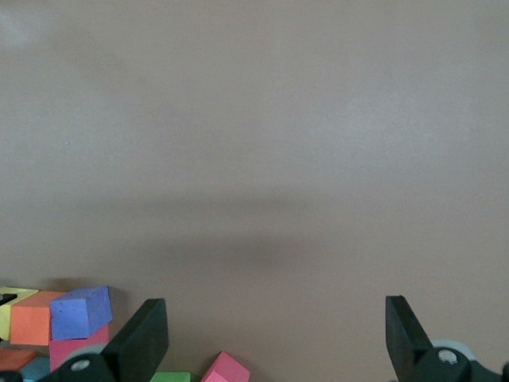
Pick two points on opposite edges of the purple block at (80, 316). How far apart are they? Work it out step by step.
Physical span ≈ 7.4 cm
Opposite edges: (77, 290), (83, 337)
Span in the image = √((83 - 77)² + (337 - 290)²) = 47 px
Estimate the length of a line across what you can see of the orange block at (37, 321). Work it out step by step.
Physical span ≈ 7.9 cm
Opposite edges: (37, 292), (37, 344)
Span in the image = 344 - 292 = 52 px
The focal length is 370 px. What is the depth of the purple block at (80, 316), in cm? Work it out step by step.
Distance from the camera = focal length · physical span / span in the image = 370 · 7.4 / 47 = 58.3 cm
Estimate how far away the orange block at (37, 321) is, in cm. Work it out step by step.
Distance from the camera = focal length · physical span / span in the image = 370 · 7.9 / 52 = 56.2 cm
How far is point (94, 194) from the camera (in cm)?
62.6
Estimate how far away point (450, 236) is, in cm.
59.7
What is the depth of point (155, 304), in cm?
14.6
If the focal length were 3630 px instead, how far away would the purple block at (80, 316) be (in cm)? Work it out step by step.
Distance from the camera = focal length · physical span / span in the image = 3630 · 7.4 / 47 = 571.5 cm
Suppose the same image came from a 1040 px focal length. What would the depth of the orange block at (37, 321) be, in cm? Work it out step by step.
Distance from the camera = focal length · physical span / span in the image = 1040 · 7.9 / 52 = 158.0 cm
